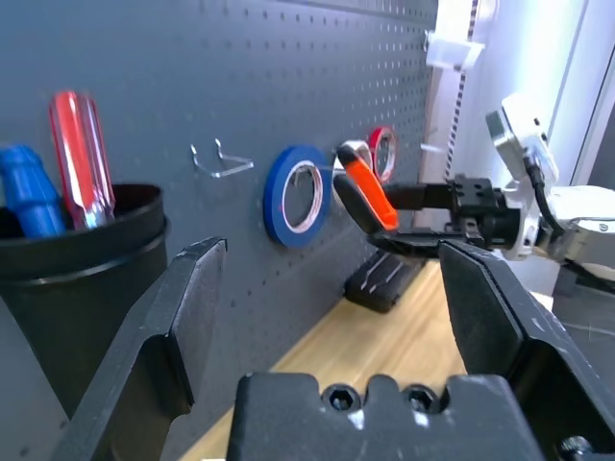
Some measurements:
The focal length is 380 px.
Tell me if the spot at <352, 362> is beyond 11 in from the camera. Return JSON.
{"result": true}

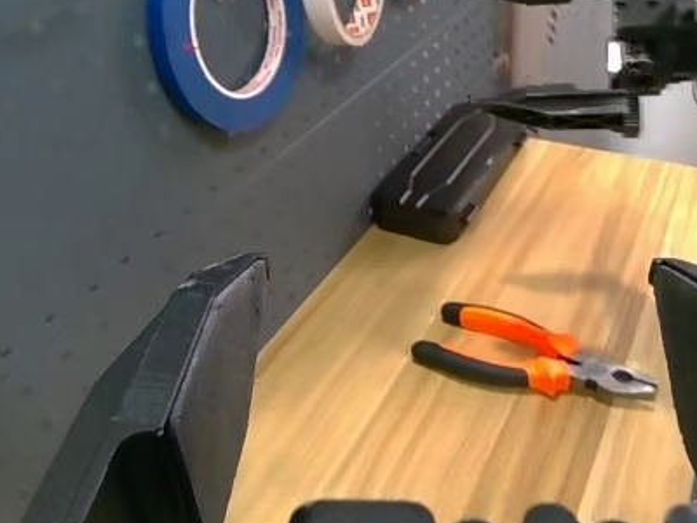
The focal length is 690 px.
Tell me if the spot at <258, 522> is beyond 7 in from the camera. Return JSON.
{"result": true}

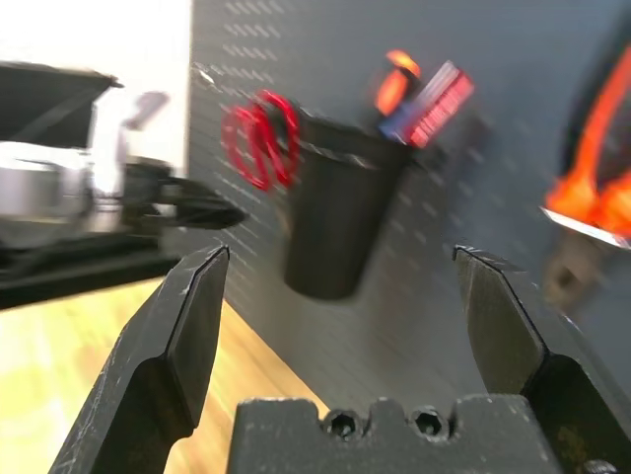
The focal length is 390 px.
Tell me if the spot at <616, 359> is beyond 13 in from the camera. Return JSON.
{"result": false}

